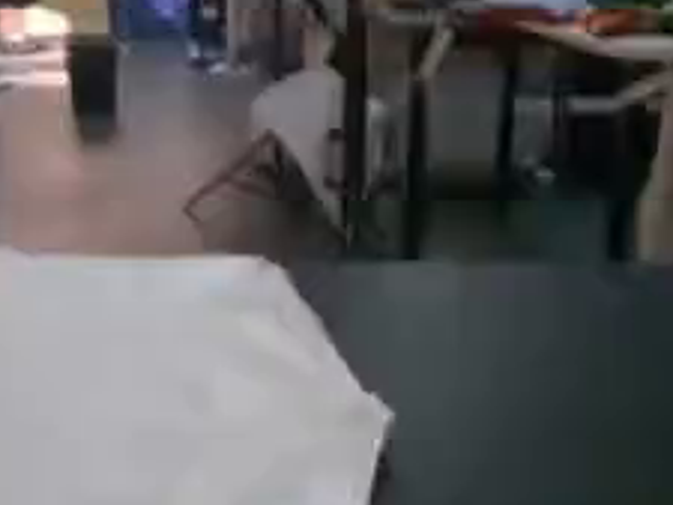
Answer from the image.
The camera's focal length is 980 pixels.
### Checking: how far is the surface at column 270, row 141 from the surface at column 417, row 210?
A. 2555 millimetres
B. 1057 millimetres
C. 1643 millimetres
C.

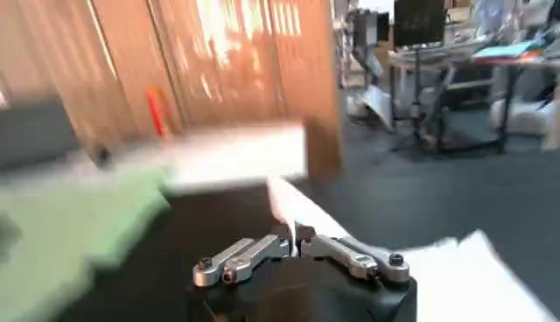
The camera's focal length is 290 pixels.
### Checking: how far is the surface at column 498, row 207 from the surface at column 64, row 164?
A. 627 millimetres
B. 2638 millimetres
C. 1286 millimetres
C.

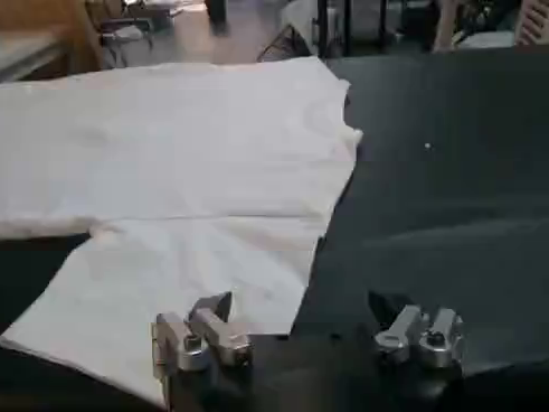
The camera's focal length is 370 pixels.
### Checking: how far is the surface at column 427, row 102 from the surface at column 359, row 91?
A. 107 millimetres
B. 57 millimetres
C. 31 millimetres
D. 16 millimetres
A.

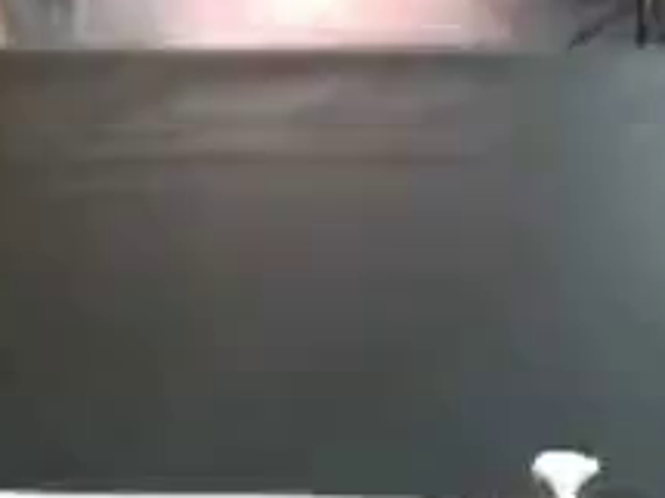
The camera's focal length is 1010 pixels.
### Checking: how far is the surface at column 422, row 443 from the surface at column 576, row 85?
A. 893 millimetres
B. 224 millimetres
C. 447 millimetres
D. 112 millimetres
B.

